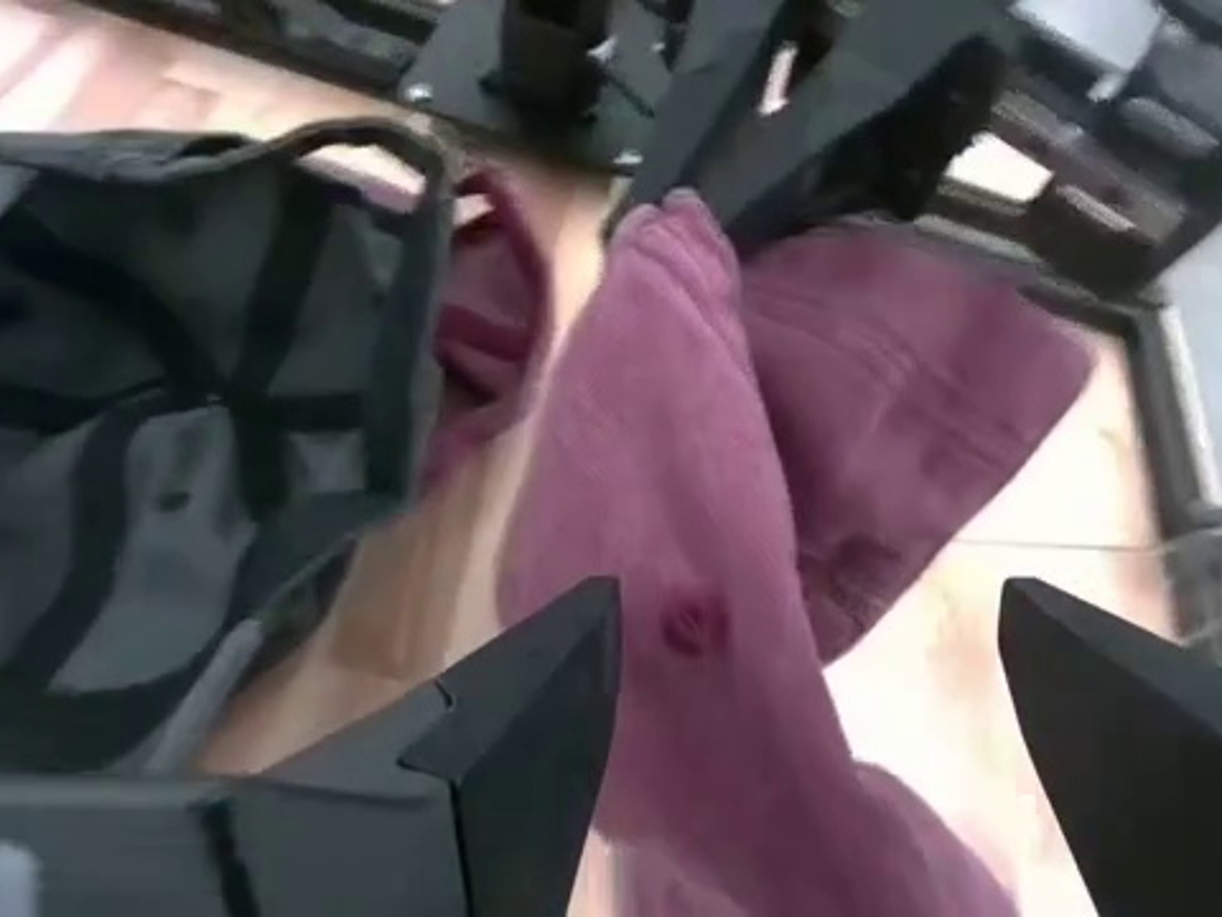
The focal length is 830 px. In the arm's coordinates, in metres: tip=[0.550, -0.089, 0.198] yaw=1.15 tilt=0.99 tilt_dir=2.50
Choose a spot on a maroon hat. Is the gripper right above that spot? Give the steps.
Maroon hat: pixel (757, 485)
Going straight down, the gripper lands at: (812, 602)
Gap right in the picture ≈ -0.008 m
Gap up in the picture ≈ 0.014 m
Picture right, in the arm's axes = (cos(yaw), sin(yaw)) = (cos(1.15), sin(1.15)) = (0.408, 0.913)
Picture up, in the arm's axes = (-sin(yaw), cos(yaw)) = (-0.913, 0.408)
Move = gap right × picture right + gap up × picture up = -0.008 × (0.408, 0.913) + 0.014 × (-0.913, 0.408) = (-0.016, -0.002) m
Goal = tip + move = (0.550, -0.089) + (-0.016, -0.002) = (0.534, -0.091) m
Distance to move = √((-0.016)² + (-0.002)²) = 0.016 m
Lined up (within 0.02 m)? 0.016 < 0.02, so yes
